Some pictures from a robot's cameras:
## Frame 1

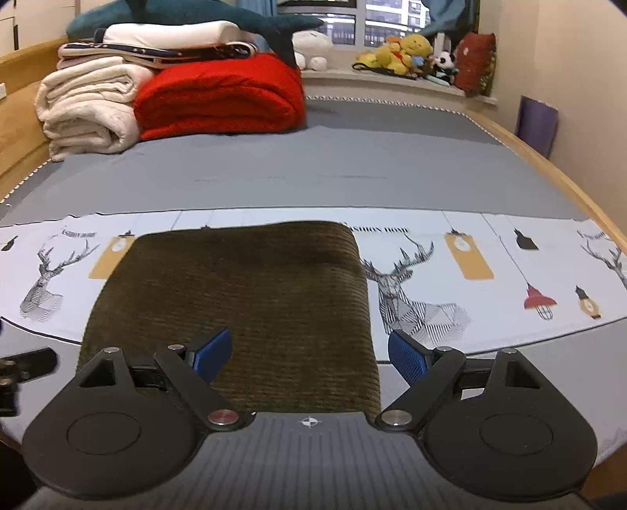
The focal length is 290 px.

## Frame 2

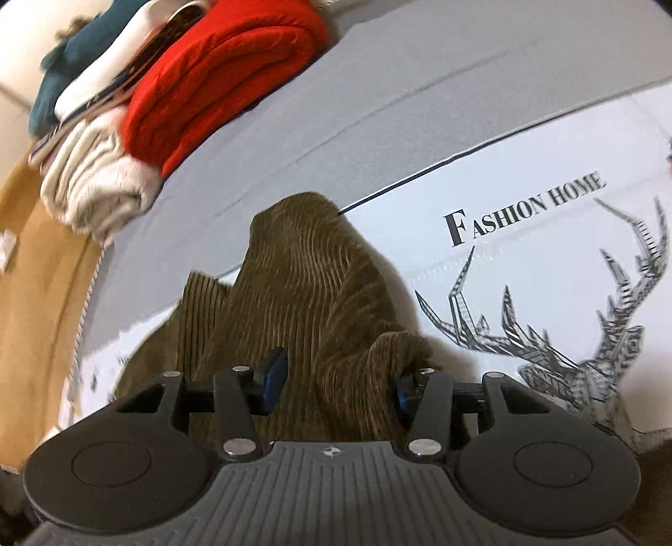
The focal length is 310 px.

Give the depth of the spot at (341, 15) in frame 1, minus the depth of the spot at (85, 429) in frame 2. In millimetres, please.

1516

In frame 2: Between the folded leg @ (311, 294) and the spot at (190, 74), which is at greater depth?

spot at (190, 74)

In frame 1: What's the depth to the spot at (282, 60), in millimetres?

887

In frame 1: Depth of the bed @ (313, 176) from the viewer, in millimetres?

639

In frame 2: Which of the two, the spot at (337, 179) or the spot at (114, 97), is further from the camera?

spot at (114, 97)

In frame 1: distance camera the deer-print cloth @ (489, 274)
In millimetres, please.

411

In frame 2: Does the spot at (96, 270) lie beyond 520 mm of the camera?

Yes

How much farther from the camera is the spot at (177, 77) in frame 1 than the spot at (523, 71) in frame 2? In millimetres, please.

524

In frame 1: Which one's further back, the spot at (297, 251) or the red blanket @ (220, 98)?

red blanket @ (220, 98)

